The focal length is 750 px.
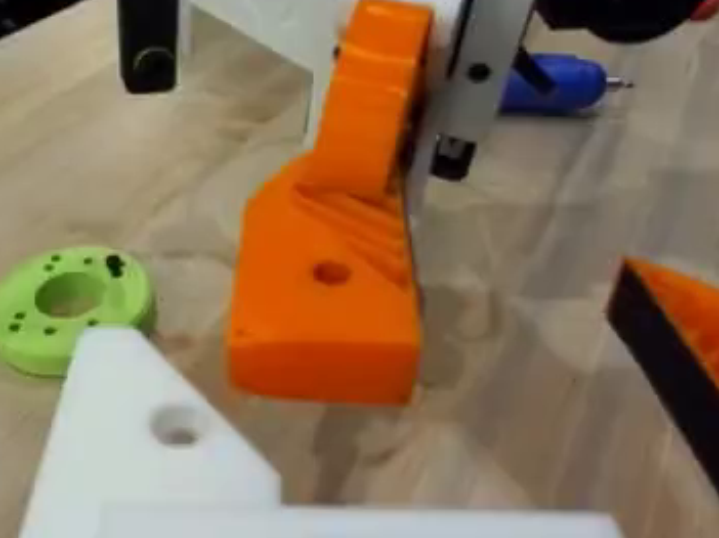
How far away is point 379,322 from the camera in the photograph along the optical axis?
0.492 feet

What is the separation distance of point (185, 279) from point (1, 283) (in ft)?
0.362

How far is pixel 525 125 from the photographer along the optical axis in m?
0.610

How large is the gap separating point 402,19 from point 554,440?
0.249 metres

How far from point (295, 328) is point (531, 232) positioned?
1.232 ft

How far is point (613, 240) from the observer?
0.498 m

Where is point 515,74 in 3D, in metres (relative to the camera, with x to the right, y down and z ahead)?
(0.121, -0.153, 0.598)

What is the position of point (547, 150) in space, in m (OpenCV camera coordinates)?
(0.141, -0.090, 0.581)

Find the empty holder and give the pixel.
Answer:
[162,473]

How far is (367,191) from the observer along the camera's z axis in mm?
183

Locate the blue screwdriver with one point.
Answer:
[558, 76]

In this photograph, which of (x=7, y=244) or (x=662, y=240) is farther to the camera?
(x=662, y=240)

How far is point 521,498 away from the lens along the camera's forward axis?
0.345 meters

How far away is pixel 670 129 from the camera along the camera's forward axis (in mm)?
616

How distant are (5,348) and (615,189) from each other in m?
0.413

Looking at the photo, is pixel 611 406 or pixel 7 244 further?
pixel 7 244

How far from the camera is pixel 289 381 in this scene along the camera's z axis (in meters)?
0.150

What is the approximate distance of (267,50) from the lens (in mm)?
701

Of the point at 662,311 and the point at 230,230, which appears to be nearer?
the point at 662,311
